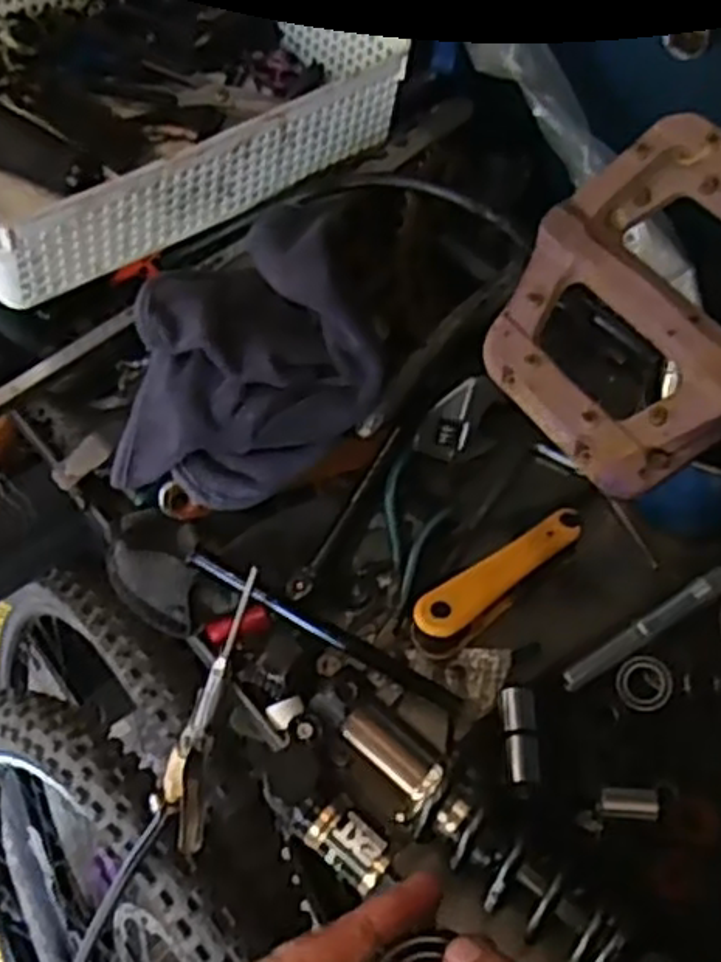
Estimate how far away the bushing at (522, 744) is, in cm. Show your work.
Edge pixels: (515, 686), (526, 789)
Physical size ≈ 6.0 cm
Size in the image = √((526 − 515)² + (789 − 686)²) = 104 px
Focal length ≈ 960 px
Distance = focal length × physical size / size in the image = 960 × 6.0 / 104 = 55.4 cm
